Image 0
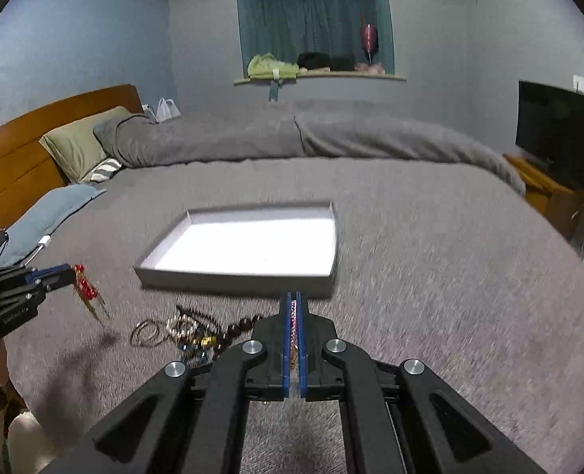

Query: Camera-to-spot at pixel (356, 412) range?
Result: roughly 0.05 metres
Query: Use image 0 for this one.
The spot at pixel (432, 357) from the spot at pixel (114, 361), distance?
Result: roughly 0.35 metres
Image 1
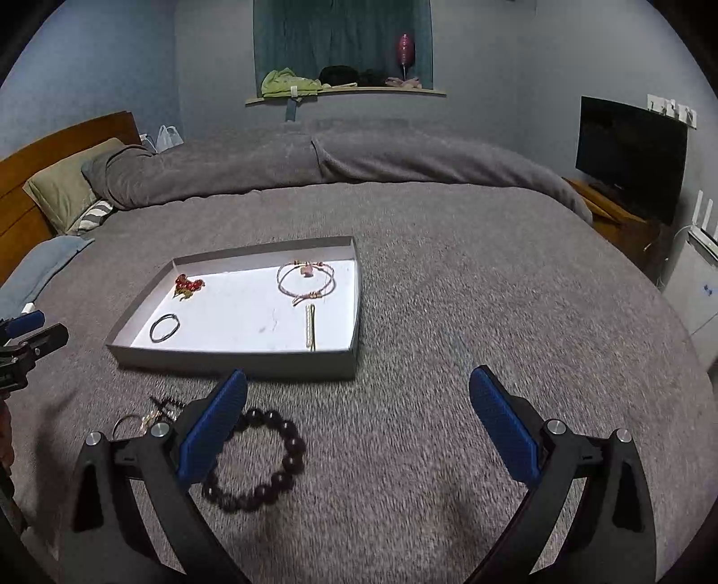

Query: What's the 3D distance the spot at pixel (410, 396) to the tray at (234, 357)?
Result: roughly 0.14 metres
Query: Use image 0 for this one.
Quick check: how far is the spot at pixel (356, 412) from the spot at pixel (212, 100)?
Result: roughly 2.62 metres
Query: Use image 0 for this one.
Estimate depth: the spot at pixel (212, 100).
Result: roughly 2.10 metres
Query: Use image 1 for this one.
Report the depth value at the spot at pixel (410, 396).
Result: roughly 0.20 metres
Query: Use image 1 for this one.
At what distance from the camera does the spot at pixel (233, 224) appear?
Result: roughly 0.53 metres
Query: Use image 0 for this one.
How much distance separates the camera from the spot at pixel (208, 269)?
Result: roughly 0.36 metres
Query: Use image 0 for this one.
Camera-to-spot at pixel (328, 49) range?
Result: roughly 2.14 metres
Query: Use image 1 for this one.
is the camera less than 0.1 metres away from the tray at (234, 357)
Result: no
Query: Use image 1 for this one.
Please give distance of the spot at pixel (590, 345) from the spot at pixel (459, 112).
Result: roughly 2.31 metres
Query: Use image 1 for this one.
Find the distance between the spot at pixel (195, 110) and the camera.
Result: roughly 1.69 metres
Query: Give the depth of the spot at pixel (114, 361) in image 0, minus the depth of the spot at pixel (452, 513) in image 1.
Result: 0.08 metres
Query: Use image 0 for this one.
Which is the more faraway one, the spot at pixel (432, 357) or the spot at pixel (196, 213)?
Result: the spot at pixel (196, 213)
